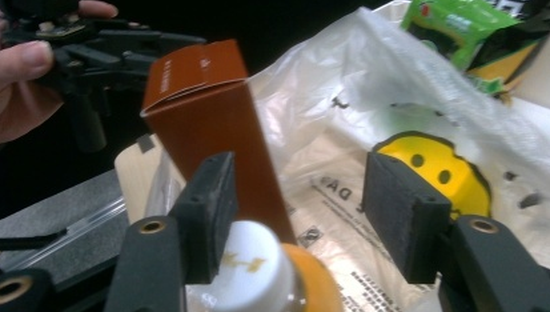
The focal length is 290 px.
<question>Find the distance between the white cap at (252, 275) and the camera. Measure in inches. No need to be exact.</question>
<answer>3 inches, roughly.</answer>
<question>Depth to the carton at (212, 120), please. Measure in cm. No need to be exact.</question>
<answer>It's roughly 13 centimetres from the lens.</answer>
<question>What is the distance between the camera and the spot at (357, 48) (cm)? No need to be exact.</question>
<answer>It's about 18 centimetres away.</answer>
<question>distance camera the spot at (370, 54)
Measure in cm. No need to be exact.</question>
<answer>About 17 centimetres.</answer>
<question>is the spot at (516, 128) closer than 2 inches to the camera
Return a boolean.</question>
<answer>false</answer>
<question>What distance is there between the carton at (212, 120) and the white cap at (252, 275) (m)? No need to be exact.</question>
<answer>Around 0.07 metres, point to point.</answer>
